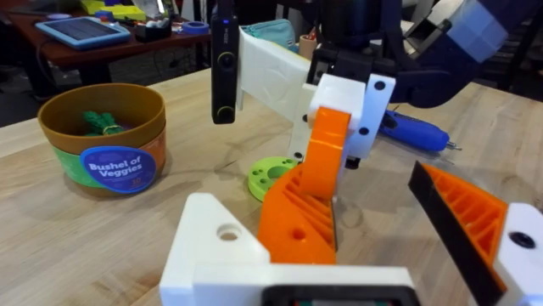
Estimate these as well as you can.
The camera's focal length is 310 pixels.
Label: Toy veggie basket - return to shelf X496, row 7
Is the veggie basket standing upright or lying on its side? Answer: It is standing upright.
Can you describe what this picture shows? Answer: Robot arm parts with orange and white grippers are seen over a table holding a toy veggie basket, a green round piece and a blue-handled tool.
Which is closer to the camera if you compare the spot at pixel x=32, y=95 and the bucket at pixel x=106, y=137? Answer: bucket at pixel x=106, y=137
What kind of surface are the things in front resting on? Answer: They are on a light wooden tabletop.
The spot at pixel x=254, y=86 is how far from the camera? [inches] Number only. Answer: 11.9
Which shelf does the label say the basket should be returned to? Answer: Shelf X496
